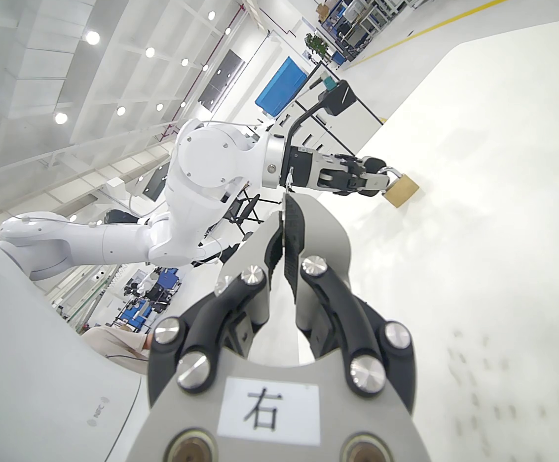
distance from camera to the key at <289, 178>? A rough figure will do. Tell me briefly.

Estimated at 0.3 metres.

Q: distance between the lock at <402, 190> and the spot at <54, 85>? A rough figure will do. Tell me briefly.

Around 4.7 metres, point to point.

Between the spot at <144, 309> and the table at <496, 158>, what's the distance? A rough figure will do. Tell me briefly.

The distance is about 5.0 metres.

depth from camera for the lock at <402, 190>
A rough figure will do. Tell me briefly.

0.3 metres.

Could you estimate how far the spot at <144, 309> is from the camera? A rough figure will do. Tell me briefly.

Roughly 4.2 metres.

